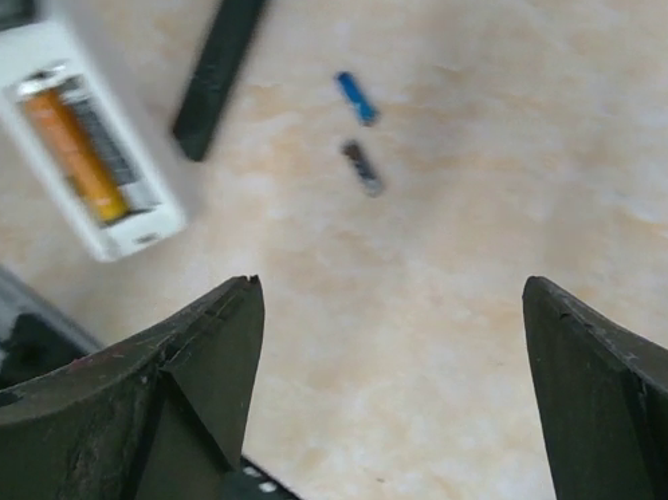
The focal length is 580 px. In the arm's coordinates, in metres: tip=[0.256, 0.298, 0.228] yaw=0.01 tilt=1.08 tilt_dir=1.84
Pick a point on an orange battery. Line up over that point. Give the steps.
Orange battery: at (54, 118)
Where the gripper would land: (549, 290)
Error right in the image ≈ -0.100 m
Error up in the image ≈ 0.050 m
Image right, in the arm's axes = (cos(yaw), sin(yaw)) = (cos(0.01), sin(0.01)) = (1.000, 0.010)
Image up, in the arm's axes = (-sin(yaw), cos(yaw)) = (-0.010, 1.000)
Move = error right × image right + error up × image up = -0.100 × (1.000, 0.010) + 0.050 × (-0.010, 1.000) = (-0.101, 0.049) m
New position = tip + move = (0.256, 0.298) + (-0.101, 0.049) = (0.155, 0.347) m
Distance to move = √((-0.101)² + 0.049²) = 0.112 m
Lined up already (within 0.02 m)? 0.112 ≥ 0.02, so no
